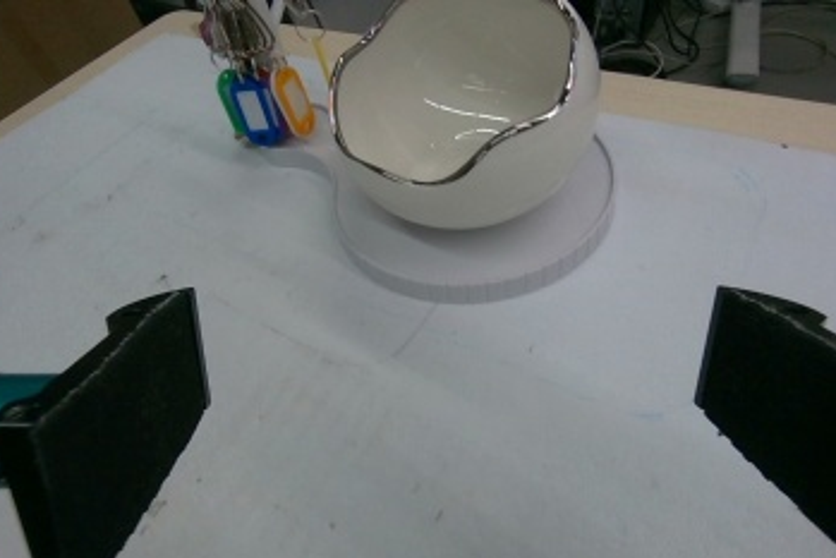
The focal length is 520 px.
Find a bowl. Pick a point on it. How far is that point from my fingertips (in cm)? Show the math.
Where the fingertips would meet: at (436, 316), depth: about 11.2 cm
Bowl: at (463, 96), depth: about 30.6 cm
Forward = object depth - fingertip depth = 30.6 - 11.2 = 19.4 cm
Right of the fingertips: about 3.1 cm
Down from the fingertips: about -11.8 cm
Total distance = sqrt(forward^2 + right^2 + down^2) = sqrt(19.4^2 + 3.1^2 + (-11.8)^2) = 22.9 cm
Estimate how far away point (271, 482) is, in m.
0.231
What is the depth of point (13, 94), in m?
1.558
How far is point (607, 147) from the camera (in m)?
0.328
